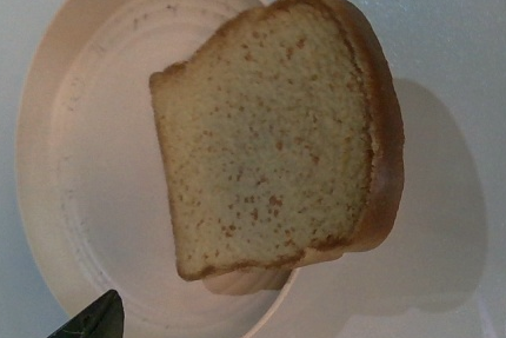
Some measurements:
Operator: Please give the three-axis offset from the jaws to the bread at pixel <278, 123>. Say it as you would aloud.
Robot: one centimetre left / one centimetre up / ten centimetres forward
